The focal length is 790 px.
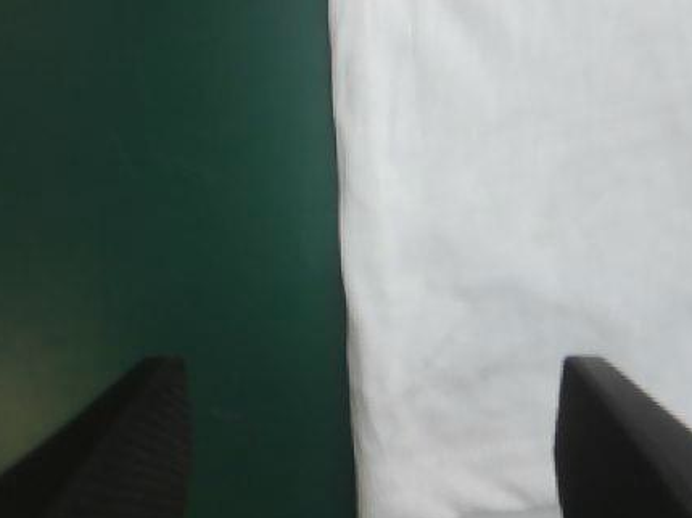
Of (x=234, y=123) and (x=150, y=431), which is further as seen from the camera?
(x=234, y=123)

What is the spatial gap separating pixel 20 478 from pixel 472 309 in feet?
0.599

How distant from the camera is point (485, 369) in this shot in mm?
252

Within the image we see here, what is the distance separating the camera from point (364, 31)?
254mm

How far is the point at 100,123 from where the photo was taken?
26.0cm

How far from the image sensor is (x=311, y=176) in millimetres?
257

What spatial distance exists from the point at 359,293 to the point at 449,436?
52 millimetres

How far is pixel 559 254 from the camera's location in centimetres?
25.2

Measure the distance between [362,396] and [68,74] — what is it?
0.141 m

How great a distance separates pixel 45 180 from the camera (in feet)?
0.852

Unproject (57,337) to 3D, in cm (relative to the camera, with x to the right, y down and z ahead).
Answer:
(-9.1, 2.4, 25.7)

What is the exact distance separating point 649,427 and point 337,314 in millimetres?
165

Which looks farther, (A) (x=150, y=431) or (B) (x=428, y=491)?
(B) (x=428, y=491)

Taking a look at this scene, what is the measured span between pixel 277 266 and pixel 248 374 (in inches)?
1.37

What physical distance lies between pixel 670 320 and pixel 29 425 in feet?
0.662

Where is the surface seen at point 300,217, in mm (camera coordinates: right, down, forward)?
(-15, -13, 257)

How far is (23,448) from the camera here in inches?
10.00

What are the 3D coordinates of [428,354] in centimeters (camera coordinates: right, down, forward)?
(2.6, 3.0, 25.3)

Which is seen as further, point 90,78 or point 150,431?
point 90,78

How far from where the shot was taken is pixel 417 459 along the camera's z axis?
0.824 ft

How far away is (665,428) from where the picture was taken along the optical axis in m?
0.094
